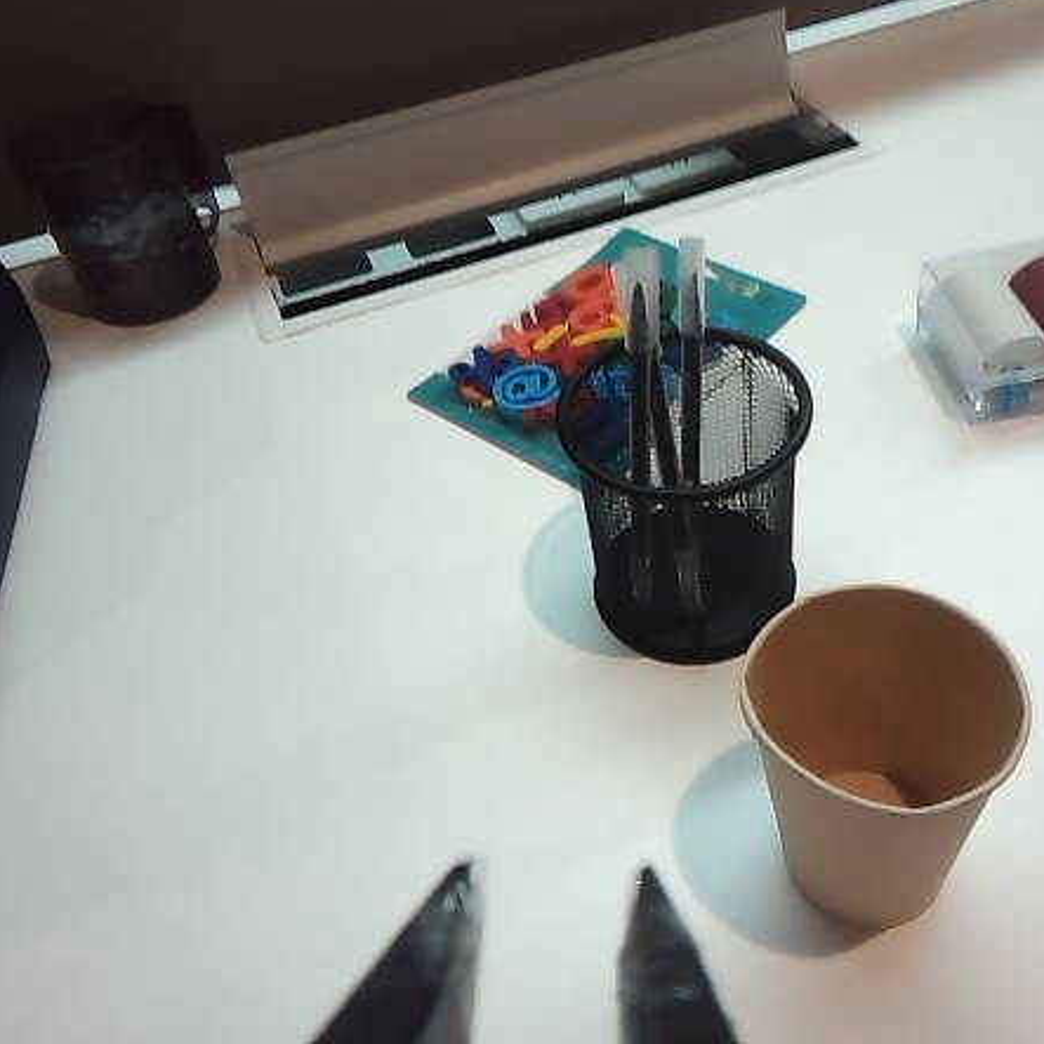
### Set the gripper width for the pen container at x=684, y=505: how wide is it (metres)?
Around 0.076 m across.

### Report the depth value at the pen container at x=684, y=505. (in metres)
That's 0.349 m.

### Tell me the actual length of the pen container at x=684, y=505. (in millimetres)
It measures roughly 123 mm.

